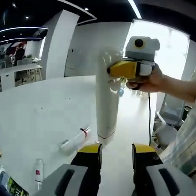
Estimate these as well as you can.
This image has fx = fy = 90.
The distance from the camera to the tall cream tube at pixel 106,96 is 0.12 metres.
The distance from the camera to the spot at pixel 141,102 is 0.85 metres.
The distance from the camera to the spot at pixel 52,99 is 0.58 metres.
